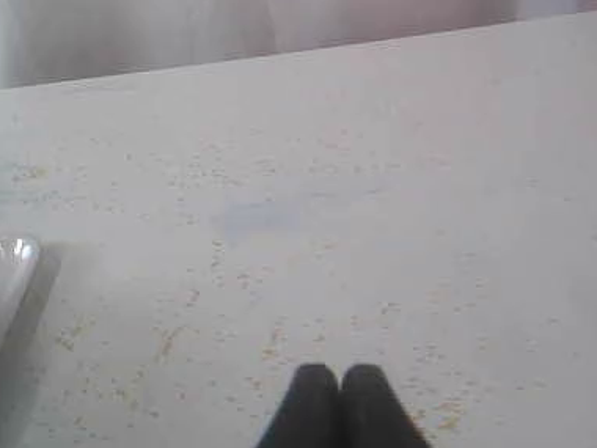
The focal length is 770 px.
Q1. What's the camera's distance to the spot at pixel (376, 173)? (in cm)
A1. 50.0

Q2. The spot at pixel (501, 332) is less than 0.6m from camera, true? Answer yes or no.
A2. Yes

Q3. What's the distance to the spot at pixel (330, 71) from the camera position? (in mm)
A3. 654

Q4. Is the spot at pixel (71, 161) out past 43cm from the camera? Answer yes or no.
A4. Yes

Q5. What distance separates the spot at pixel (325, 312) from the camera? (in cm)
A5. 39.3

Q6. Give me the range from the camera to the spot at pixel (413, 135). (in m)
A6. 0.539

